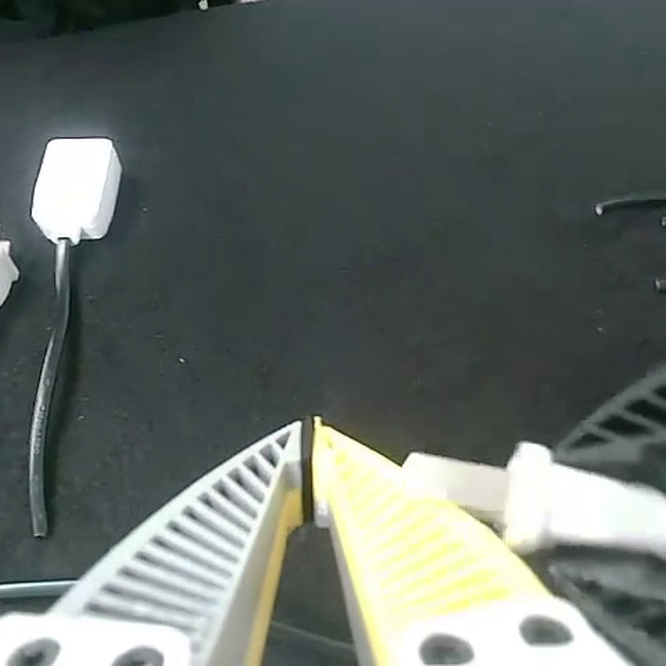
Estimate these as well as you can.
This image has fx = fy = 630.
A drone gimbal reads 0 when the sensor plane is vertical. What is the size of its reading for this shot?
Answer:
56 deg
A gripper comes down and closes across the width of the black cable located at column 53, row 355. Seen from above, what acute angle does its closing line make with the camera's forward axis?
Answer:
81 deg
